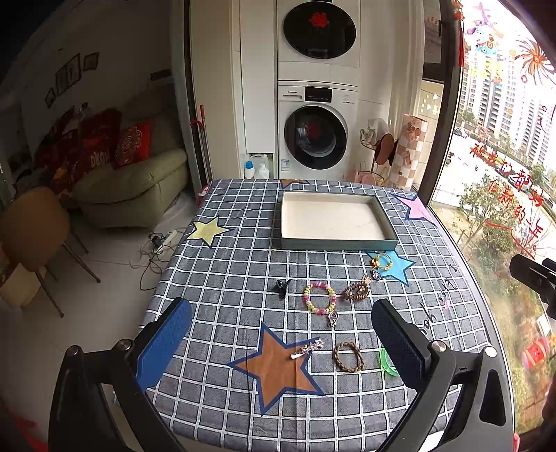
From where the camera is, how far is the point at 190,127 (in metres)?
1.20

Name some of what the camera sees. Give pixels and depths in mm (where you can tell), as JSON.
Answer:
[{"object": "brown chair", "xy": [33, 226]}, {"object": "beige sofa", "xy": [136, 184], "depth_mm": 1025}]

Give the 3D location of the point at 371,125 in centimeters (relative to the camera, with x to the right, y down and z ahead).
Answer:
(66.6, -81.1, 130.2)

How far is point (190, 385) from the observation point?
267mm

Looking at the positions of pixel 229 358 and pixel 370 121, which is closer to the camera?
pixel 229 358

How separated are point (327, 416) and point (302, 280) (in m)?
0.27

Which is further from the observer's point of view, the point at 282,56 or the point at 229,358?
the point at 282,56

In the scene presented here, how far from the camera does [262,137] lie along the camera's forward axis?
1559 millimetres

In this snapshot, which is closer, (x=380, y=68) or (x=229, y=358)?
(x=229, y=358)

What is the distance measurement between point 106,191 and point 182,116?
711 millimetres

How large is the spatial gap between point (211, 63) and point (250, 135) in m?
0.69

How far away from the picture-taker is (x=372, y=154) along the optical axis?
1.55 metres

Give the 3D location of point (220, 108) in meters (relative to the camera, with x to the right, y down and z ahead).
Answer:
(-0.371, -0.796, 1.117)

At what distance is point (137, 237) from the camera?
1363 millimetres

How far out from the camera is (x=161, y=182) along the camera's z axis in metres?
1.12

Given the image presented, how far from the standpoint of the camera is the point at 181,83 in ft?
3.26

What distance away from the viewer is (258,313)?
37.6 cm

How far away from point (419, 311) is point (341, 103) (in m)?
1.48
